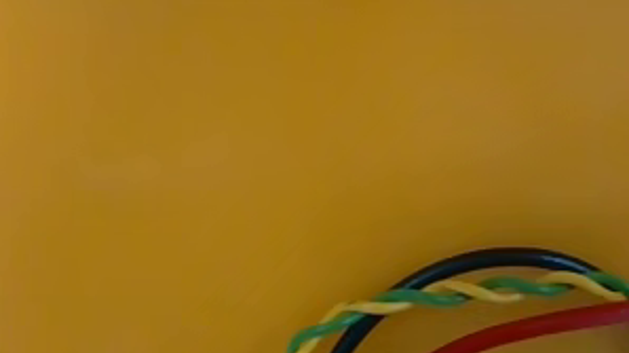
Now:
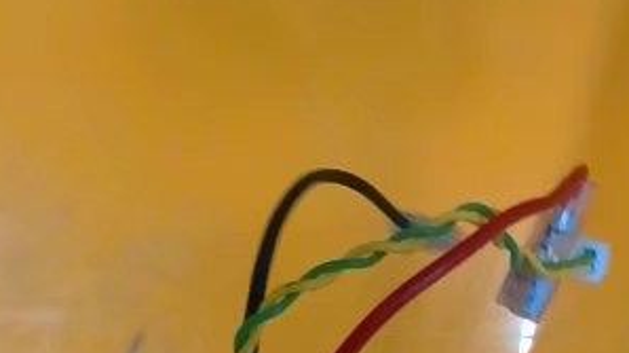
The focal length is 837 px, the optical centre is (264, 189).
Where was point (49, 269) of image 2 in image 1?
out of view
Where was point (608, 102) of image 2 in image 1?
out of view
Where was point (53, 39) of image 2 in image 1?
out of view
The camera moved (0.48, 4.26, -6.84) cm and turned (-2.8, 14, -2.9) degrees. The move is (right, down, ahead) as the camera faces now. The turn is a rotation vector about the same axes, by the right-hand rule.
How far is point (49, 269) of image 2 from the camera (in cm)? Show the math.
Same point in image 1: out of view, so can't triangulate
Depth by eye ≈ 17.3 cm
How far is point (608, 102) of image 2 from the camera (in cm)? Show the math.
Same point in image 1: out of view, so can't triangulate
Depth by eye ≈ 17.8 cm
